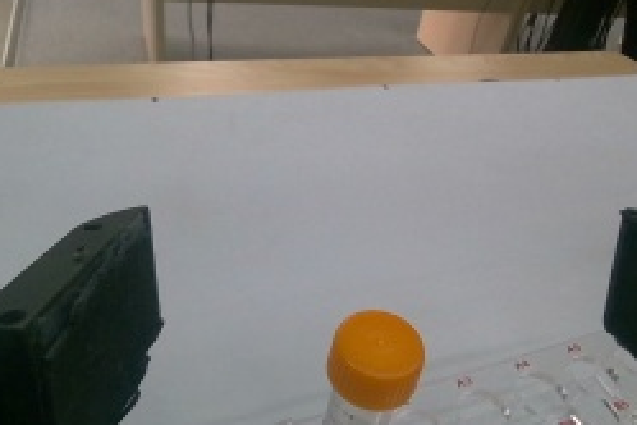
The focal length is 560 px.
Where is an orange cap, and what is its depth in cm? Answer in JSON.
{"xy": [374, 354], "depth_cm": 12.1}
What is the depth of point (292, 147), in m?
0.398
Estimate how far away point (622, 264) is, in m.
0.099
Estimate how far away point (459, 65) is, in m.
0.603
